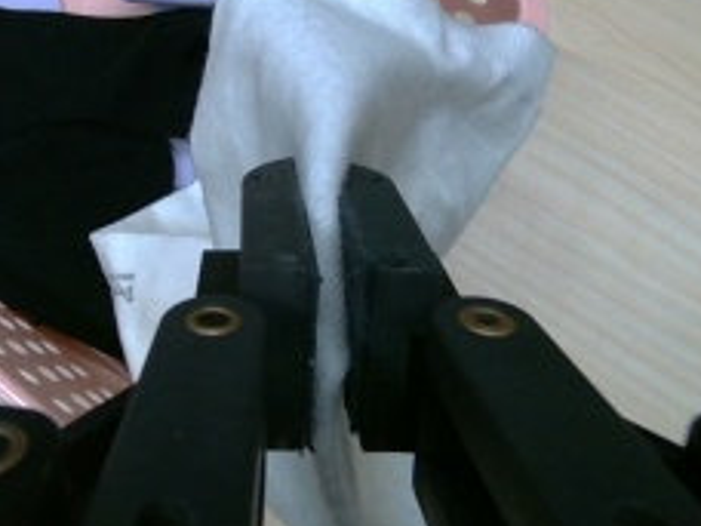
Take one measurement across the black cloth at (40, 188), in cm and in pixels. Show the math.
Real span ≈ 13.7 cm
Opposite edges: (6, 303), (91, 20)
Apparent span = √((91 - 6)² + (303 - 20)²) = 295 px
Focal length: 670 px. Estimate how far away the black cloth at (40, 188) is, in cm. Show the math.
Depth = focal length × real span / apparent span = 670 × 13.7 / 295 = 31.1 cm
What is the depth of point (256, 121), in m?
0.14
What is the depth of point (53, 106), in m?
0.29
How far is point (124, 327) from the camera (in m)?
0.24
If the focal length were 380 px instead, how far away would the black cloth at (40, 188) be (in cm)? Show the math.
Depth = focal length × real span / apparent span = 380 × 13.7 / 295 = 17.6 cm
